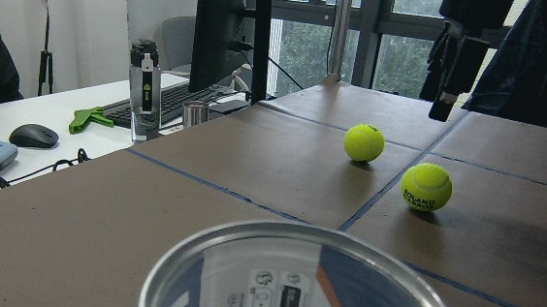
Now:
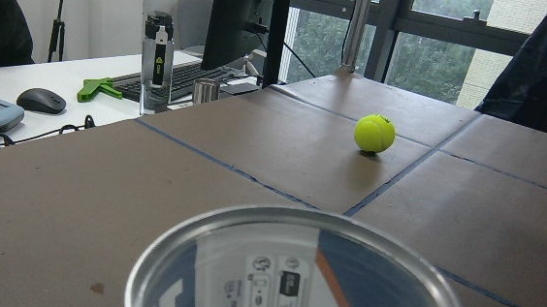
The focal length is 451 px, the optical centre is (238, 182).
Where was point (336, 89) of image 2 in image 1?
[323, 100]
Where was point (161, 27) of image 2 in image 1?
[146, 55]
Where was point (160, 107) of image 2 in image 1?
[151, 132]
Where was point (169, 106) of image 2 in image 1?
[160, 131]
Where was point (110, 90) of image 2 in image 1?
[101, 119]
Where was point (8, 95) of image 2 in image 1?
[0, 133]
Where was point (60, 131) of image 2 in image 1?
[54, 166]
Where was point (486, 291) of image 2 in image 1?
[485, 294]
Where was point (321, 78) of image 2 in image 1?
[308, 90]
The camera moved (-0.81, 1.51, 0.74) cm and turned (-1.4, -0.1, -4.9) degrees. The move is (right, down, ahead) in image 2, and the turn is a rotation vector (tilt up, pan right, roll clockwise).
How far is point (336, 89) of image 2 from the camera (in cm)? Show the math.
Same point in image 1: (323, 100)
Lens distortion: small
Without the rotation = (323, 100) rotated by (1.4, 0.1, 4.9) degrees = (331, 96)
Disparity in y = 96 - 89 = 7 px, too small to triangulate
Depth by eye ~ 113.9 cm
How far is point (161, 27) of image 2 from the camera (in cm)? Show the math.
Same point in image 1: (146, 55)
Lens distortion: small
Without the rotation = (146, 55) rotated by (1.4, 0.1, 4.9) degrees = (158, 36)
Disparity in y = 36 - 27 = 9 px, too small to triangulate
Depth by eye ~ 94.6 cm
